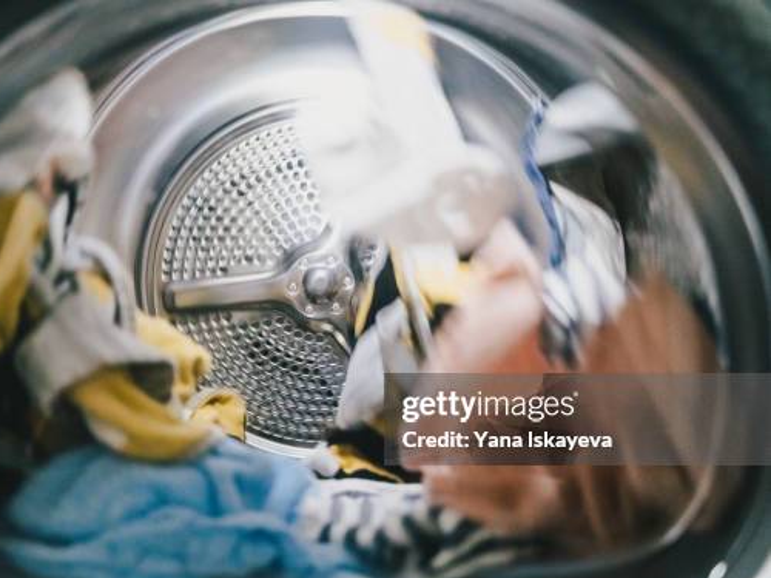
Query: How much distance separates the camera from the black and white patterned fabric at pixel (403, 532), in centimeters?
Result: Depth: 122.6 cm.
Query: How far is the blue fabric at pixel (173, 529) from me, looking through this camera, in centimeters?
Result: The depth is 119.0 cm.
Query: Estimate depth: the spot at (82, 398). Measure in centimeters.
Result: 119.8 cm from the camera.
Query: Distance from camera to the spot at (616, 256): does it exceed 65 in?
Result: no
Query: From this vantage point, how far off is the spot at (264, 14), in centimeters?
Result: Looks like 129.9 cm.
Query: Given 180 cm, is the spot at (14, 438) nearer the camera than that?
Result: yes
